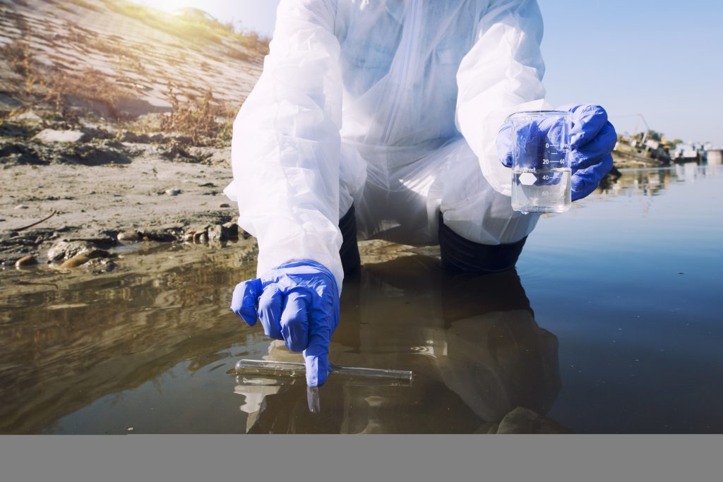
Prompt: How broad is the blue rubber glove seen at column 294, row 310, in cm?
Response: The blue rubber glove seen at column 294, row 310 is roughly 9.3 centimeters across.

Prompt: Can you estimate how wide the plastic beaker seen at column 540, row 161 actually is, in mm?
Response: From the image, the width of the plastic beaker seen at column 540, row 161 is estimated at 53 millimeters.

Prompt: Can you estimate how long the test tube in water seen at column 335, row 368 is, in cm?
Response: Taking its longest dimension, the test tube in water seen at column 335, row 368 measures about 15.5 centimeters.

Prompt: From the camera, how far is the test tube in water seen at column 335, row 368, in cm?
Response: The depth of the test tube in water seen at column 335, row 368 is 56.6 centimeters.

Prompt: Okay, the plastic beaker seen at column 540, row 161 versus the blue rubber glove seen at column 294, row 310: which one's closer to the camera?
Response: Comparing the plastic beaker seen at column 540, row 161 with the blue rubber glove seen at column 294, row 310, the nearer to the camera is the blue rubber glove.

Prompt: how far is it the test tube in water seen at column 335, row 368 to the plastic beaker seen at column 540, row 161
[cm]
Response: The direct distance between the test tube in water seen at column 335, row 368 and the plastic beaker seen at column 540, row 161 works out to 26.7 centimeters.

